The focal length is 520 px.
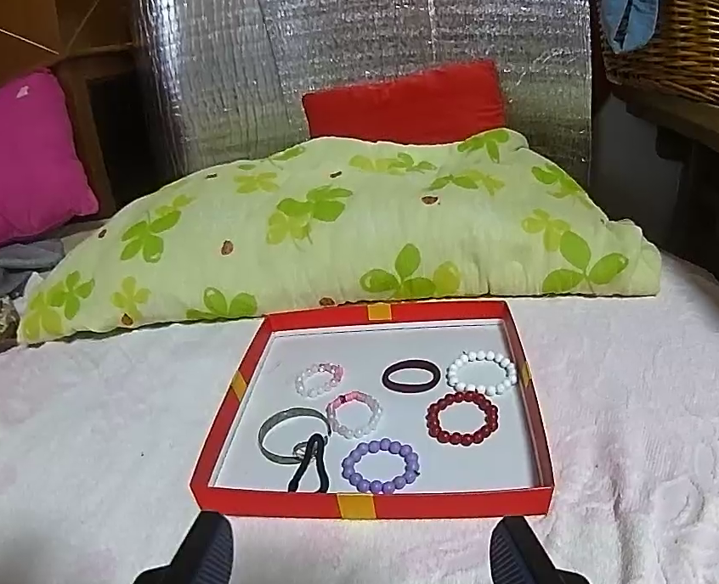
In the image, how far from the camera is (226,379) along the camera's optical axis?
541 mm

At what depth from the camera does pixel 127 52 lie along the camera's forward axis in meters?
1.118

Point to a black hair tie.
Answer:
[309, 470]

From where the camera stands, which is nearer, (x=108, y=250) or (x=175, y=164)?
(x=108, y=250)

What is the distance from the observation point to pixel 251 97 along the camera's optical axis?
1148 mm

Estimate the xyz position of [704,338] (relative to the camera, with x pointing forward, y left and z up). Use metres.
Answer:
(0.514, -0.402, -0.037)

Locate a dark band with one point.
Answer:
[413, 375]

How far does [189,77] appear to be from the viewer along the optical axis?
1.136 m

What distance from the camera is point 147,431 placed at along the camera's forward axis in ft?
1.553

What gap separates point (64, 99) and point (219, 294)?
0.686 meters

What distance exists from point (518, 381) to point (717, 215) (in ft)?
2.981

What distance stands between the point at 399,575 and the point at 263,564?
97 millimetres

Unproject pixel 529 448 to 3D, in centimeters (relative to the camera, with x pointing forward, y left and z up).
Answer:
(39.2, -13.8, -12.3)

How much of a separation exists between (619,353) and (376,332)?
267 mm

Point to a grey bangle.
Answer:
(284, 435)

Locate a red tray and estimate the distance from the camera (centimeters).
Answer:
[374, 507], 34.1 centimeters

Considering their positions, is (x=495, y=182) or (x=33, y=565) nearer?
(x=33, y=565)

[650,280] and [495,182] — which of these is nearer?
[650,280]

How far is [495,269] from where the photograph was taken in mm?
611

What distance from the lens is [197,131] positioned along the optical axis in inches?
47.27

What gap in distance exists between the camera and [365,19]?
1029mm
